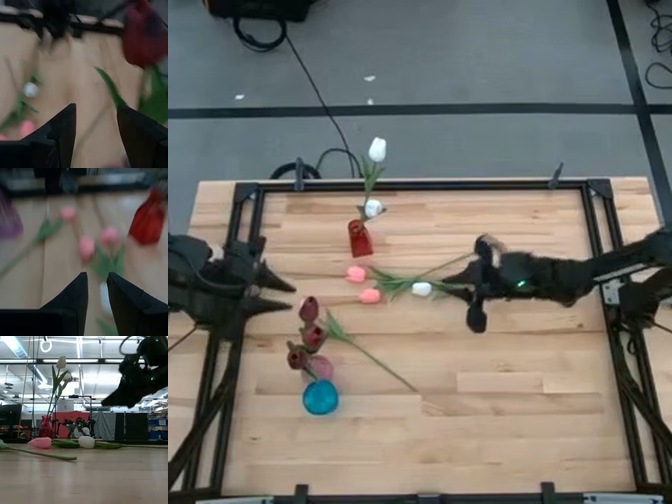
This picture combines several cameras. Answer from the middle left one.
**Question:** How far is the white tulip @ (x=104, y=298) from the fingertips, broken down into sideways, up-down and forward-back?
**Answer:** Right: 0.021 meters; down: 0.094 meters; forward: 0.099 meters.

